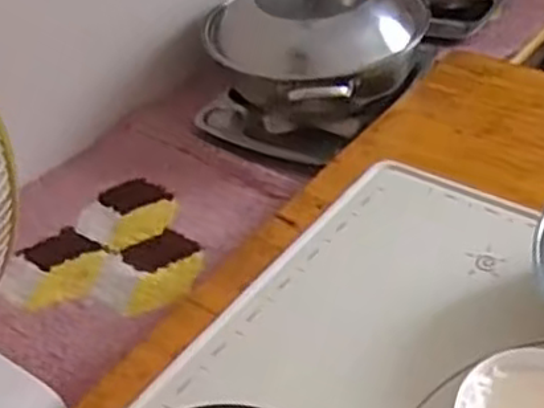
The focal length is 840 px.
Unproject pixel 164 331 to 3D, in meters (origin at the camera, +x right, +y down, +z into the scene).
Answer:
(-0.101, 0.122, 0.809)

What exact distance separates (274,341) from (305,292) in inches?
2.62

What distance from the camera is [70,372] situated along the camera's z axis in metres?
0.885

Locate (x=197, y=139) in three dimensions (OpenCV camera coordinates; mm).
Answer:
(-100, -88, 1170)

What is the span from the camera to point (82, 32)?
119.4 cm

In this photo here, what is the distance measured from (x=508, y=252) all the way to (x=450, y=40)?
563mm

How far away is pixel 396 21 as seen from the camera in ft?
3.755

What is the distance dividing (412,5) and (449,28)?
163 mm

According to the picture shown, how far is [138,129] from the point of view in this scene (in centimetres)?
120.5

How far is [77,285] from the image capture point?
38.54 inches

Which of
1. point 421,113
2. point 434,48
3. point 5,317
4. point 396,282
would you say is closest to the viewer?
point 396,282

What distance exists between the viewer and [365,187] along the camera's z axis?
94.4 centimetres

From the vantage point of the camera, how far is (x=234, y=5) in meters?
1.173

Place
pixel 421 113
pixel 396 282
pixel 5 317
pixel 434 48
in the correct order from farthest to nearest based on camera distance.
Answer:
pixel 434 48, pixel 421 113, pixel 5 317, pixel 396 282

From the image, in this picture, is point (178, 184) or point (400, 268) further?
point (178, 184)

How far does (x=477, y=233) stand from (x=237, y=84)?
1.686 ft

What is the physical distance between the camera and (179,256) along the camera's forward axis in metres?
1.012

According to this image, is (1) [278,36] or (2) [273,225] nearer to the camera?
(2) [273,225]

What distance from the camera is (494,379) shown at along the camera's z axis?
65.5cm

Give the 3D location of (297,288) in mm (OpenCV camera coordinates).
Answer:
(26, 84, 838)

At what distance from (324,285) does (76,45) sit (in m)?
0.563

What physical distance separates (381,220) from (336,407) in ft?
0.815

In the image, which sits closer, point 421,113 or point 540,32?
point 421,113
